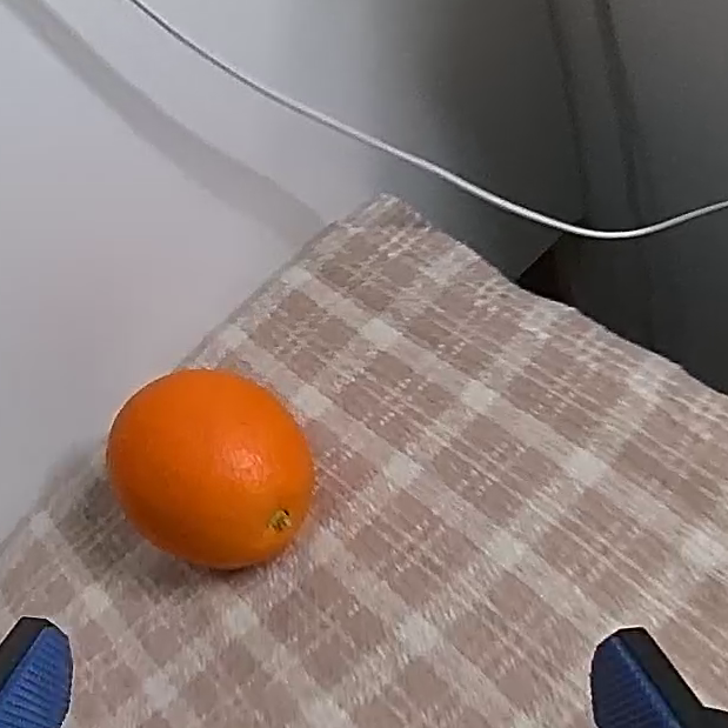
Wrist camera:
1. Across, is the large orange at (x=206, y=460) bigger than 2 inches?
Yep
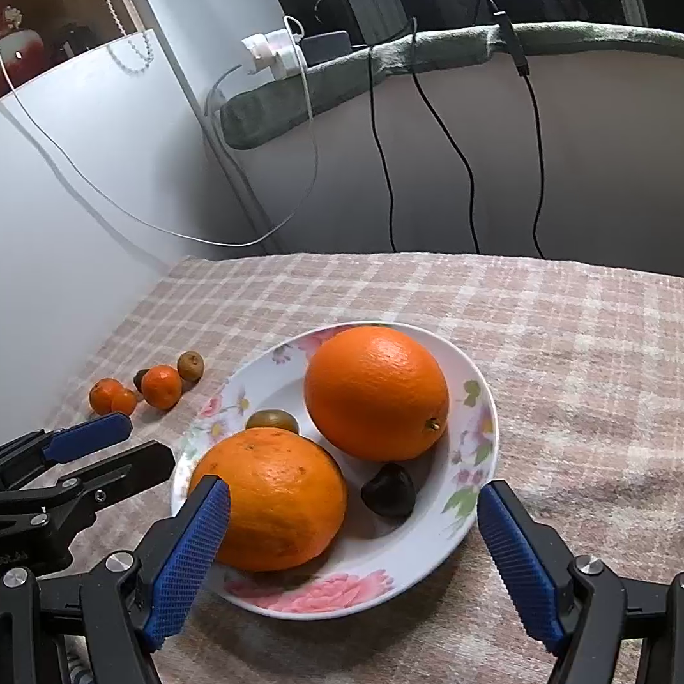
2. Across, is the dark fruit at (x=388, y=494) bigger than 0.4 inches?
Yep
